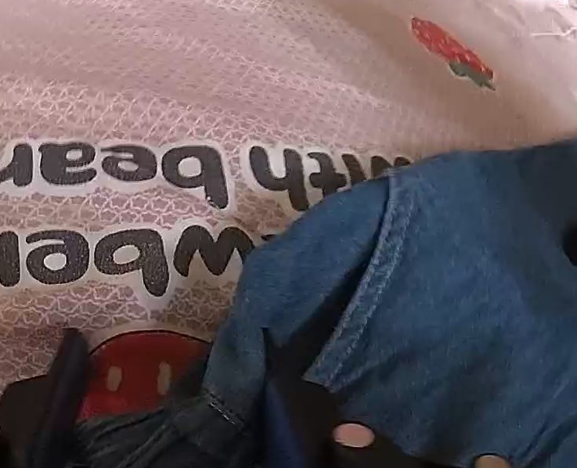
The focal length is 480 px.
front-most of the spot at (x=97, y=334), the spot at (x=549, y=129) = The spot at (x=97, y=334).
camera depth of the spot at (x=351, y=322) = 12.5 cm.
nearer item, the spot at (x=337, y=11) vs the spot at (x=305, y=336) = The spot at (x=305, y=336).
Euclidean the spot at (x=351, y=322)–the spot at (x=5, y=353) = 8.9 cm.
